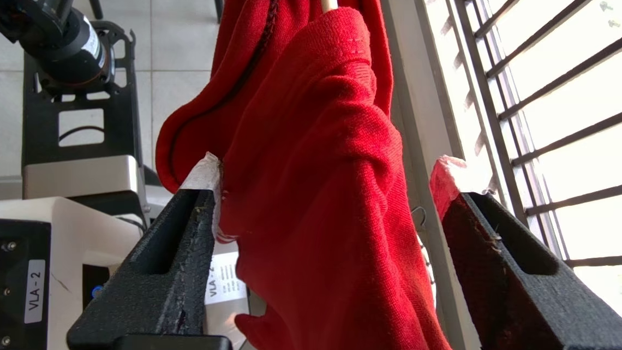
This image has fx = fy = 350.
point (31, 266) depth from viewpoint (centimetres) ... 25.0
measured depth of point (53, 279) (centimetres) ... 26.3
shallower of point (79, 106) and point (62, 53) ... point (62, 53)
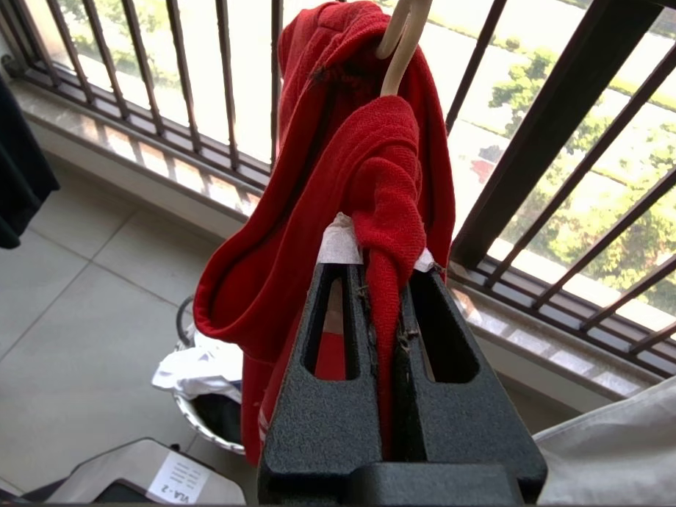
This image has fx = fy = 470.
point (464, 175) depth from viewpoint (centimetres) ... 106.6
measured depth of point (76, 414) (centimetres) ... 132.3
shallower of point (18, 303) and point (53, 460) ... point (53, 460)
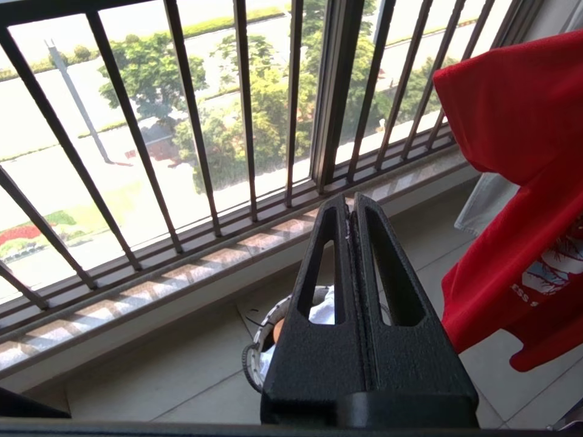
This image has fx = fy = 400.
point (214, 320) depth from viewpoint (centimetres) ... 152.1
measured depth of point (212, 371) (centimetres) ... 140.8
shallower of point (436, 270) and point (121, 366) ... point (121, 366)
